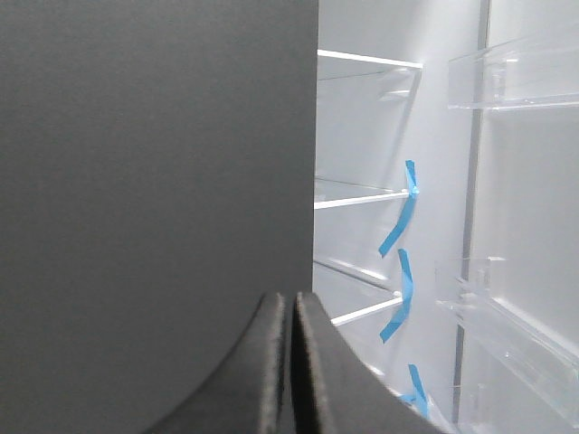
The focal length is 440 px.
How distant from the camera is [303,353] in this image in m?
0.09

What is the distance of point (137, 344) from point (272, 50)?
0.785 feet

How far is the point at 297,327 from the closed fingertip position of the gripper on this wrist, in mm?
20

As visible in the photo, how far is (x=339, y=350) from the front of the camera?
8.5 cm

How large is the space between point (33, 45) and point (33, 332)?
6.88 inches

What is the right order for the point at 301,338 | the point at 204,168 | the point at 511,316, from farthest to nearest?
the point at 511,316, the point at 204,168, the point at 301,338

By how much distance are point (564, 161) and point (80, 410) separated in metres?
0.45

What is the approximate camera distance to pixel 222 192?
33.6cm

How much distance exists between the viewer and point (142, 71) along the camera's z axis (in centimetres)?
29.0

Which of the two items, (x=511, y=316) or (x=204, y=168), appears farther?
(x=511, y=316)

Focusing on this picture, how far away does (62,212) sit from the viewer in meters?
0.28

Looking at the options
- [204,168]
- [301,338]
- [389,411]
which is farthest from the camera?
[204,168]

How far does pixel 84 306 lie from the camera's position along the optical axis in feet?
0.98

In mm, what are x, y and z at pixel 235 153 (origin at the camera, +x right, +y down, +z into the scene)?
(-41, -34, 334)

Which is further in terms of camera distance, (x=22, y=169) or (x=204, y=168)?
(x=204, y=168)

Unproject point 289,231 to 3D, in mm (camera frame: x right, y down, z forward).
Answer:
(0, 27, 376)

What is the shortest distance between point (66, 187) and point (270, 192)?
14.8 cm

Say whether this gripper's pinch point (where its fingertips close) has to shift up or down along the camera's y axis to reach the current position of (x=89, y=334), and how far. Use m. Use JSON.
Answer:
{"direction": "down", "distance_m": 0.059}

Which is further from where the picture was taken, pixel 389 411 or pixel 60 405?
pixel 60 405

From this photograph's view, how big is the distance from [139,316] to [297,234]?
5.47 inches

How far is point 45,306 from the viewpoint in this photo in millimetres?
286

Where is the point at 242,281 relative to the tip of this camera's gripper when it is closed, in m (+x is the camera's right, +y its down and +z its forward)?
(-0.039, 0.035, 0.248)

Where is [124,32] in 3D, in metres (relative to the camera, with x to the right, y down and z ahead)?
(-0.104, -0.105, 0.282)

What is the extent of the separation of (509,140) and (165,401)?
42.3 cm

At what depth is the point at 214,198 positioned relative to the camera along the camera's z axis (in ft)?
1.10

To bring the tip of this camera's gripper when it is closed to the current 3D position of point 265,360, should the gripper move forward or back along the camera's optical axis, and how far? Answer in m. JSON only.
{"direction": "back", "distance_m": 0.036}

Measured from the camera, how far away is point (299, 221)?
378mm
